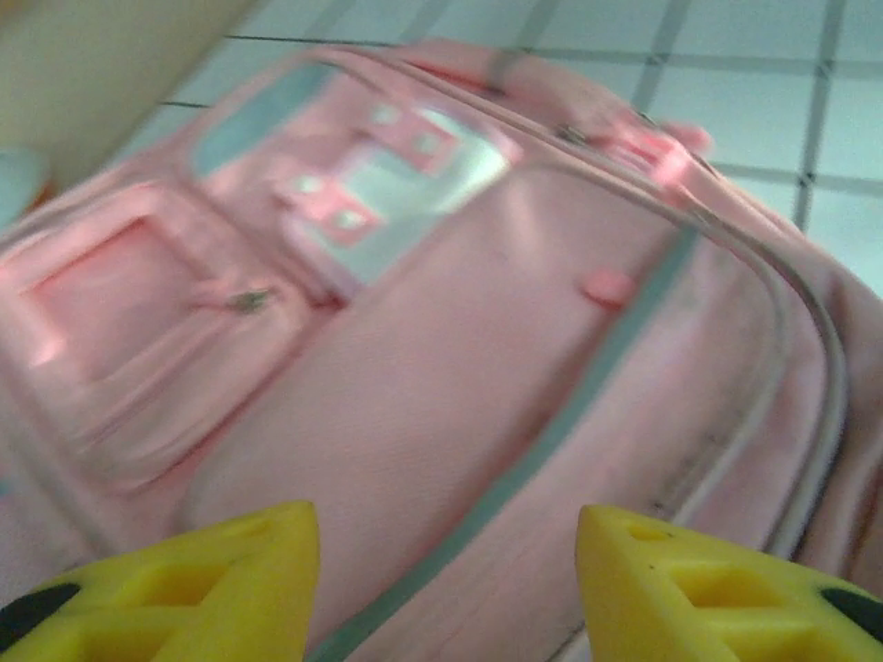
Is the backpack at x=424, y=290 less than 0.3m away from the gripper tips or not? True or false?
True.
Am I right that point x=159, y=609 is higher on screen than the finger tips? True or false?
False.
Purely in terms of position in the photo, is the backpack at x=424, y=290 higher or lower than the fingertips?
Higher.
